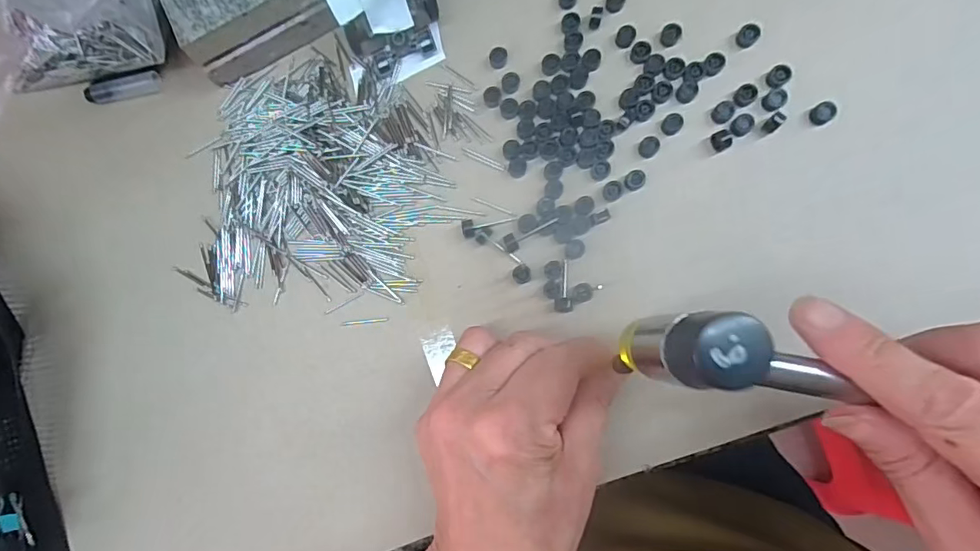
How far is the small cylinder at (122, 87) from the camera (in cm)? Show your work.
Edges: (84, 95), (161, 79)
Real span ≈ 4.6 cm
Apparent span = √((161 - 84)² + (95 - 79)²) = 79 px
Focal length ≈ 520 px
Depth = focal length × real span / apparent span = 520 × 4.6 / 79 = 30.3 cm
